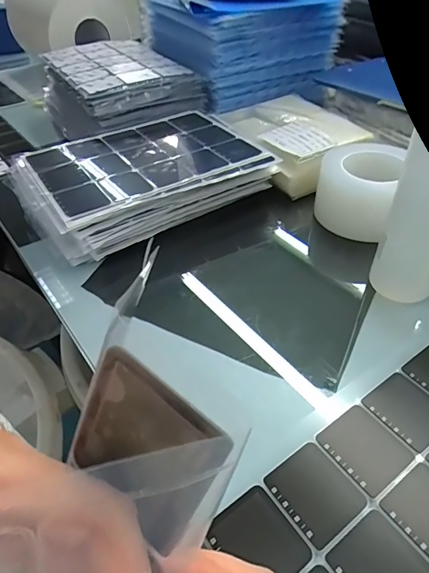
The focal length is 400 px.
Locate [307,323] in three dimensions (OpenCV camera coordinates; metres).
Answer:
(0.139, 0.055, 0.605)

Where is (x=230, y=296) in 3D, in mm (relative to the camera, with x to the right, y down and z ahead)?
(23, 14, 585)

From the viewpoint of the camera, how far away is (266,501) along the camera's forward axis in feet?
0.912

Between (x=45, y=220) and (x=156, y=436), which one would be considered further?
(x=45, y=220)

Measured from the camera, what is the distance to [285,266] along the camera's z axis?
0.600m

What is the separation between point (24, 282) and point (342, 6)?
2.683ft

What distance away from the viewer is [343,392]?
340 mm

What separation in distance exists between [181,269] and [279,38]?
15.95 inches

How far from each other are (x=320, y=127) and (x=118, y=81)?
11.96 inches

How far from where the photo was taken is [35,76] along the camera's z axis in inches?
39.98

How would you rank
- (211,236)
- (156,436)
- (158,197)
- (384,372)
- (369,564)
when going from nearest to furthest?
1. (156,436)
2. (369,564)
3. (384,372)
4. (158,197)
5. (211,236)

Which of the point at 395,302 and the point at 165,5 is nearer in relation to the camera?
the point at 395,302

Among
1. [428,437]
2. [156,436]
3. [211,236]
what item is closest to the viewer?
[156,436]

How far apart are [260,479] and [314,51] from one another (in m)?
0.682

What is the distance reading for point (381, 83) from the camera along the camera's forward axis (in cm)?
59.7

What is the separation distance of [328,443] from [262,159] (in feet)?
1.143

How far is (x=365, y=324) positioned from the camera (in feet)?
1.313

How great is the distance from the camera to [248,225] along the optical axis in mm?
574

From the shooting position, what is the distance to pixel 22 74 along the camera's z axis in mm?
1013

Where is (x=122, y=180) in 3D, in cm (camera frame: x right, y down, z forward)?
(-11.3, -13.1, 50.2)

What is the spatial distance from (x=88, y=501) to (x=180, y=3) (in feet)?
2.558

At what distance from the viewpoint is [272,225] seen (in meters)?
0.588

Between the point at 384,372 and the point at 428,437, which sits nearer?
the point at 428,437
